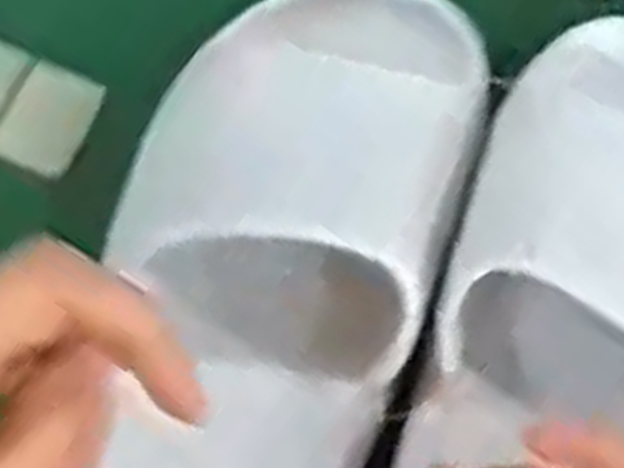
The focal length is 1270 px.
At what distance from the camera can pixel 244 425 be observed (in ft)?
1.433

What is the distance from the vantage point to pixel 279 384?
44.0 centimetres

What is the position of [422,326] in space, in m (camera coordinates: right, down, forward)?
(0.033, 0.028, 0.382)

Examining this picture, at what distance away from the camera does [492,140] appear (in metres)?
0.411

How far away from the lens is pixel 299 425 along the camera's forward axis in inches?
17.33

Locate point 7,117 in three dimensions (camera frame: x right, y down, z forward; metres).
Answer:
(-0.107, -0.041, 0.453)

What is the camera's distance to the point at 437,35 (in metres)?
0.445

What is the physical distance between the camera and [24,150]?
0.452 metres

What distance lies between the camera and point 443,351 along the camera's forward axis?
1.256 feet

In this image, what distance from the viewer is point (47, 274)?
0.295m

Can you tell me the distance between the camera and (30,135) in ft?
1.487

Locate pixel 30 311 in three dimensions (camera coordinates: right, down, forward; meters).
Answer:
(-0.064, 0.018, 0.292)
